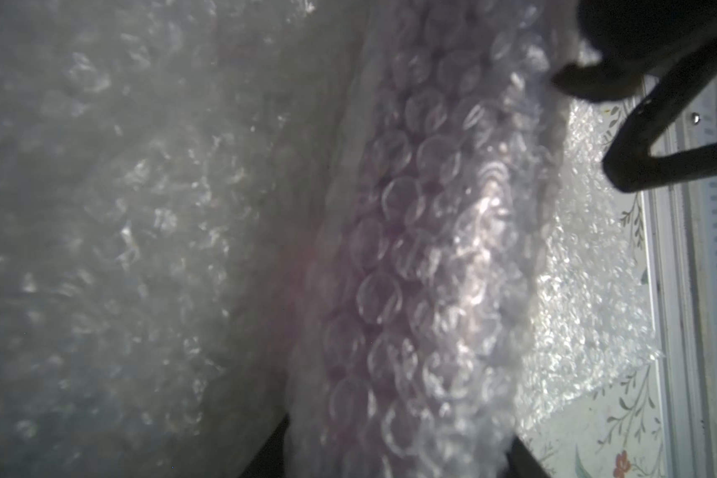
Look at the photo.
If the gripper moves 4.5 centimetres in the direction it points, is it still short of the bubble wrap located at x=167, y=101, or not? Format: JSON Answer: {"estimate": false}
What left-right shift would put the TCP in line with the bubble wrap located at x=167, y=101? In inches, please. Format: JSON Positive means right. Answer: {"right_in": -2.7}
